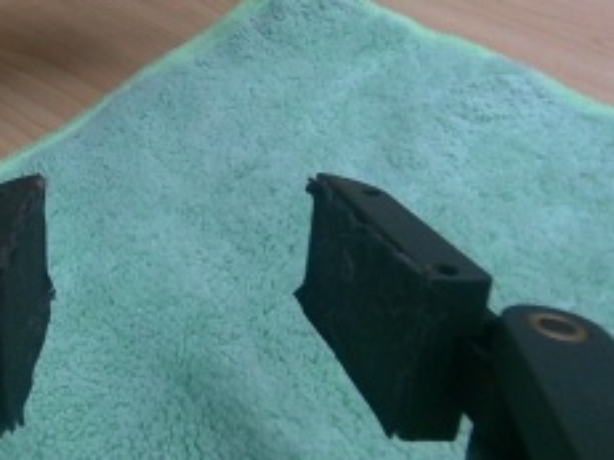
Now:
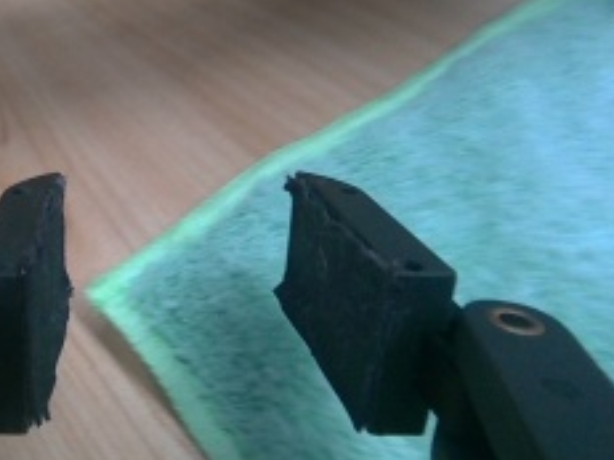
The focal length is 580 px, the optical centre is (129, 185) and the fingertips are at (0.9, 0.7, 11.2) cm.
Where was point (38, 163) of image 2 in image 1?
out of view
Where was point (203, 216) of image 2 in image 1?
out of view
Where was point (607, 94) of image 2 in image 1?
[210, 118]
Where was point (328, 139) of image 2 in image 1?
[1, 168]
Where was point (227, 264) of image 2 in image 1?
out of view
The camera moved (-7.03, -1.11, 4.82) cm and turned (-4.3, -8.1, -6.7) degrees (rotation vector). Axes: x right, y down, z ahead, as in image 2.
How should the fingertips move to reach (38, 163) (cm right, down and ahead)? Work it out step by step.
In image 1: out of view, so can't triangulate
Depth by eye ≈ 17.1 cm
Right of the camera = (x − centre x) × depth / focal length = (38 − 129) × 17.1 / 580 = -2.7 cm
Down from the camera = (y − centre y) × depth / focal length = (163 − 185) × 17.1 / 580 = -0.6 cm
Offset = (right, down, depth) − fingertips = (-2.7, -0.6, 17.1) − (0.9, 0.7, 11.2) = (-3.6, -1.3, 5.9) cm
If I closed now, would that point be between the fingertips? no
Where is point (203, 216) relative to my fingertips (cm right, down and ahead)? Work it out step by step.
In image 1: out of view, so can't triangulate
Depth by eye ≈ 15.2 cm
Right of the camera = (x − centre x) × depth / focal length = (203 − 129) × 15.2 / 580 = 1.9 cm
Down from the camera = (y − centre y) × depth / focal length = (216 − 185) × 15.2 / 580 = 0.8 cm
Offset = (right, down, depth) − fingertips = (1.9, 0.8, 15.2) − (0.9, 0.7, 11.2) = (1.0, 0.1, 4.0) cm
If I closed now, would that point be between the fingertips? no
